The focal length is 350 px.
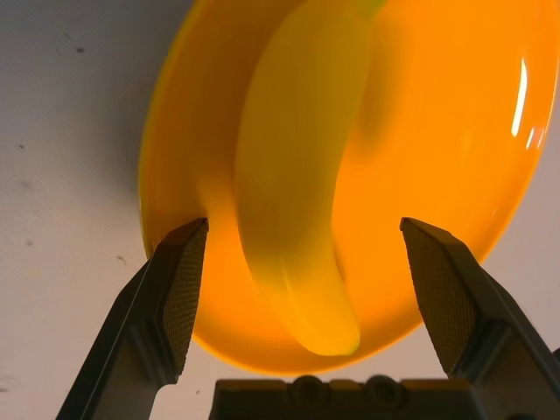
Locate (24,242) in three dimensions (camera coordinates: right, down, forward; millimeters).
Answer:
(-80, 11, 109)

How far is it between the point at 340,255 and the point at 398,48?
9.3 cm

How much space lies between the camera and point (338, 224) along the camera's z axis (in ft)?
0.526

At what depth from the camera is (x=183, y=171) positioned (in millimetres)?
103

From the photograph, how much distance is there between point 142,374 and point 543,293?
0.349 meters

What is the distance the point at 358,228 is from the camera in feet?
0.550

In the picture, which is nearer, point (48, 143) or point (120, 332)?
point (120, 332)

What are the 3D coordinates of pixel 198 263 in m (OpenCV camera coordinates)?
(-0.024, 0.017, 0.109)

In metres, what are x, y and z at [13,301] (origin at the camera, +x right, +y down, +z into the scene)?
(-0.088, 0.031, 0.115)

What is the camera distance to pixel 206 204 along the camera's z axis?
0.369 feet

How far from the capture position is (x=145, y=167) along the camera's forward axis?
0.310 feet

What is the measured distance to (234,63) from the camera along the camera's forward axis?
10.1cm

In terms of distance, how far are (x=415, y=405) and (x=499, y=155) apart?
0.173 metres

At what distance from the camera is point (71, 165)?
4.16 inches

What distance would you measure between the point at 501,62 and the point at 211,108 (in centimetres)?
14.5

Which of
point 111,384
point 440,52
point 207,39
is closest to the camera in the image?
point 111,384

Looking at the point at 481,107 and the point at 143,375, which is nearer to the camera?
the point at 143,375

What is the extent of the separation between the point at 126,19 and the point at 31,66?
28 millimetres

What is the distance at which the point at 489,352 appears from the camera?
0.079 metres

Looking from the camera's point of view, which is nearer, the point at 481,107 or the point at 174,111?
the point at 174,111

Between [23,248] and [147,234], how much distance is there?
0.044m

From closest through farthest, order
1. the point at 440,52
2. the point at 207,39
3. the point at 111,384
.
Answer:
1. the point at 111,384
2. the point at 207,39
3. the point at 440,52

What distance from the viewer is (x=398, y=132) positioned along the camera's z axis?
15.5 centimetres
